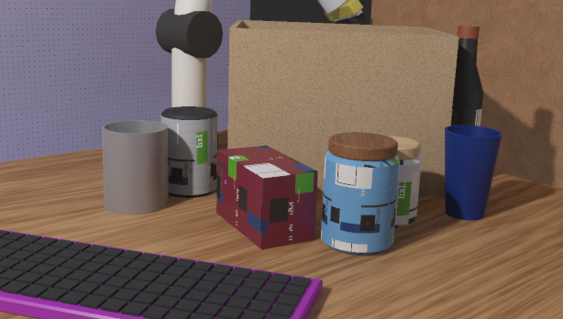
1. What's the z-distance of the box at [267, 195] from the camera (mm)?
694
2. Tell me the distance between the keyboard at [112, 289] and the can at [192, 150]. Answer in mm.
304
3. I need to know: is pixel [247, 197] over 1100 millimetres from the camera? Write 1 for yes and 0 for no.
0
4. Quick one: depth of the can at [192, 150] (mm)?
847
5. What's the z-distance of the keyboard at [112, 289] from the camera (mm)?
571
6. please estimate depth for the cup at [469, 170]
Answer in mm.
796
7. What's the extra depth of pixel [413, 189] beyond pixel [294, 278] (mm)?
170
